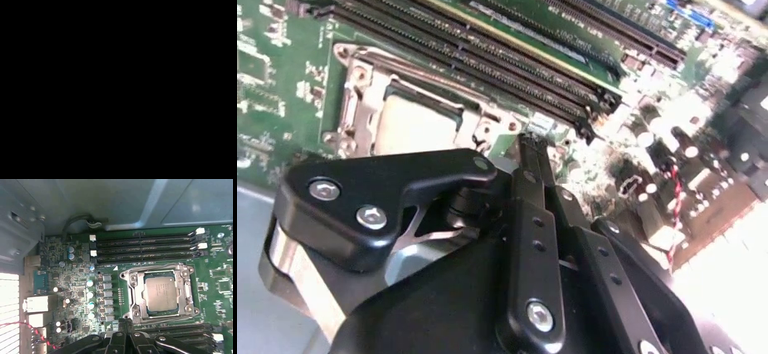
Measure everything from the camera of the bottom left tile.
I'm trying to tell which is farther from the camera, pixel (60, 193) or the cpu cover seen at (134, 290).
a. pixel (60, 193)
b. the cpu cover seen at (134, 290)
b
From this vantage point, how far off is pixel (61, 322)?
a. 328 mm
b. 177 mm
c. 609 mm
b
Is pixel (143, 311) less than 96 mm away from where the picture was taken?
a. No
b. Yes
a
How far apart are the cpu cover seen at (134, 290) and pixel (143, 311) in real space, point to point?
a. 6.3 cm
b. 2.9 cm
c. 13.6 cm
b
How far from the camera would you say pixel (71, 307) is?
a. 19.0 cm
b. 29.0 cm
a
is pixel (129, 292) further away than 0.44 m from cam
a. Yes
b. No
b
